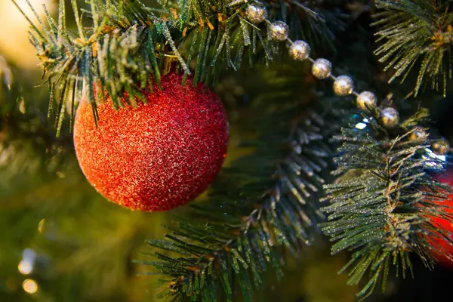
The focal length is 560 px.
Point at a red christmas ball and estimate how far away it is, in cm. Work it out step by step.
Position in the image: (154, 146)
Edges: (80, 166), (226, 125)
Size in pixels = √((226 - 80)² + (166 - 125)²) = 152 px
Real size ≈ 6.0 cm
Distance = focal length × real size / size in pixels = 560 × 6.0 / 152 = 22.1 cm
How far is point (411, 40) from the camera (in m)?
0.22
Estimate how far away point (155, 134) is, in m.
0.22
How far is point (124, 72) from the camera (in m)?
0.20
